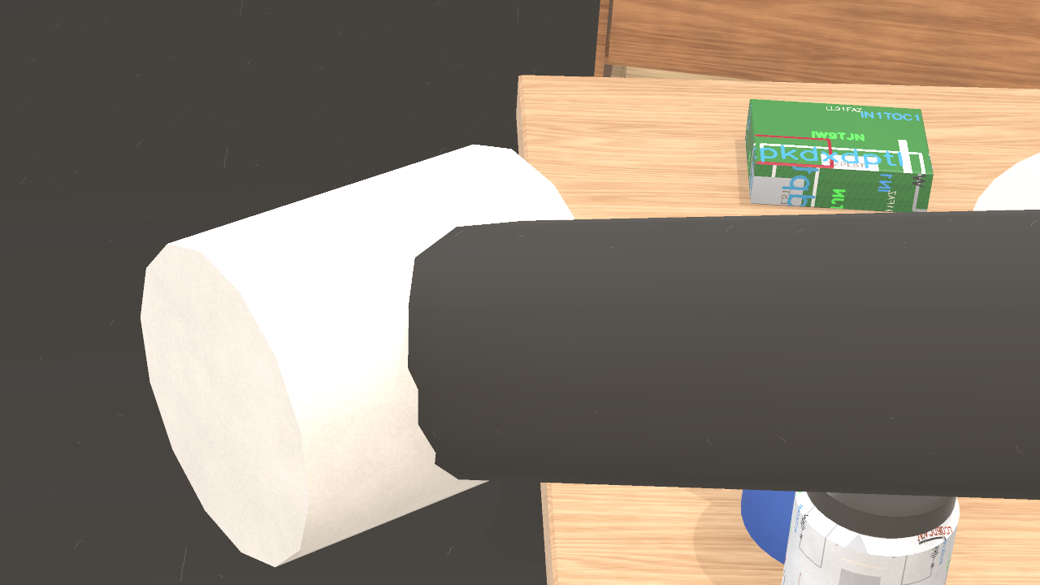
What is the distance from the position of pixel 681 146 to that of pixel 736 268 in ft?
3.093

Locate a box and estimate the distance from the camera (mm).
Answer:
(838, 156), 1373 mm

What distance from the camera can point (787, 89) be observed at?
1.478m

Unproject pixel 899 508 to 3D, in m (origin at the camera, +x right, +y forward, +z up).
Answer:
(0.146, 0.991, -0.083)

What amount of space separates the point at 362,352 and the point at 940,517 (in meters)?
0.536

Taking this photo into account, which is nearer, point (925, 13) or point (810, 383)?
point (810, 383)

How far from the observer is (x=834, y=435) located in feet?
1.551

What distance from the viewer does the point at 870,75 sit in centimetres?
223.4

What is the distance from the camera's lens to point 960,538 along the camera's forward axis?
1.166m

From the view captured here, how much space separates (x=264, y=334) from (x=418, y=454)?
42 mm

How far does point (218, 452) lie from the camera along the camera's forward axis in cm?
53.8

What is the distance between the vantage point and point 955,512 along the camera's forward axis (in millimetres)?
1020

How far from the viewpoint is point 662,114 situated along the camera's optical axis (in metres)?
1.449

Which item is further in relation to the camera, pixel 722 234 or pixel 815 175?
pixel 815 175

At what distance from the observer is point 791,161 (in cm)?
136.7

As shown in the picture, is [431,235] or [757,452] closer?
[757,452]

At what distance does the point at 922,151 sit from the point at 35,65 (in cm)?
194.6

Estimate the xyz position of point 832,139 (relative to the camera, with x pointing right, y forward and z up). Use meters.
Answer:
(0.168, 1.387, 0.083)
